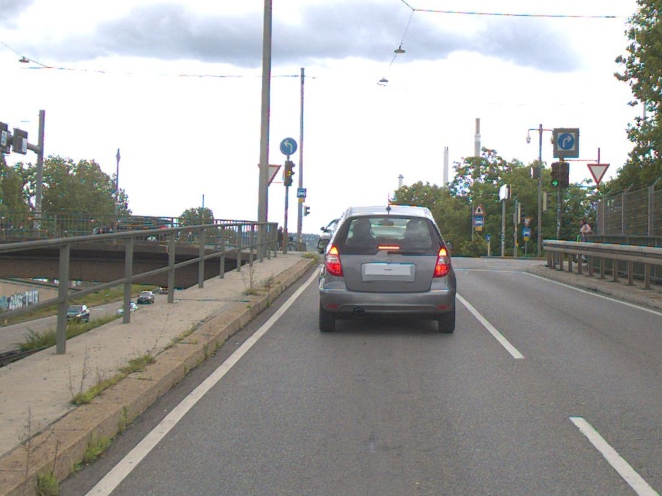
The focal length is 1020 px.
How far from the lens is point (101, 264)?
38676 millimetres

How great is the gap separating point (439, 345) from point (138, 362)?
13.0ft

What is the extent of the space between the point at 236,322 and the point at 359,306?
150 cm

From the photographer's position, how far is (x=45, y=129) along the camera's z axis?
62.0 meters

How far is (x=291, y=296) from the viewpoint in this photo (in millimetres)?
18058

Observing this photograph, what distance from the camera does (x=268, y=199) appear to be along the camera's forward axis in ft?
104

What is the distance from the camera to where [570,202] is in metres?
77.9

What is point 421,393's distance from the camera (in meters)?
8.48

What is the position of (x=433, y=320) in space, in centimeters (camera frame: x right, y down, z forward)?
(128, 86, 1265)

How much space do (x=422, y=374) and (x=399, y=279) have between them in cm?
300

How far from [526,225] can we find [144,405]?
65.4 m

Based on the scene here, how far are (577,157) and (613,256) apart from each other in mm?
13178

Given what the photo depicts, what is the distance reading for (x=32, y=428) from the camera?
6328 millimetres

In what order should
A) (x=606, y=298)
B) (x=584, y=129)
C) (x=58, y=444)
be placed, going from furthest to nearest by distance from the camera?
(x=584, y=129) > (x=606, y=298) > (x=58, y=444)

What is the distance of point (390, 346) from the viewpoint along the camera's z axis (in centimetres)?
1154

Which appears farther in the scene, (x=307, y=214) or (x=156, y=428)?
(x=307, y=214)

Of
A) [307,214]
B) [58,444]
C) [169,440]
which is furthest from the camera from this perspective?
[307,214]

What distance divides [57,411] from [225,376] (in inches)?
103

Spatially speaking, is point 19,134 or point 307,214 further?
point 307,214

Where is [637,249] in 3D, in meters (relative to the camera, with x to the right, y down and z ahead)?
(6.26, 0.04, 20.36)

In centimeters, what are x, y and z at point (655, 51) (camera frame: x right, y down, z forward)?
(785, -454, 2396)

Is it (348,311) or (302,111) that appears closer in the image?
(348,311)

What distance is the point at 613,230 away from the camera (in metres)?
27.1
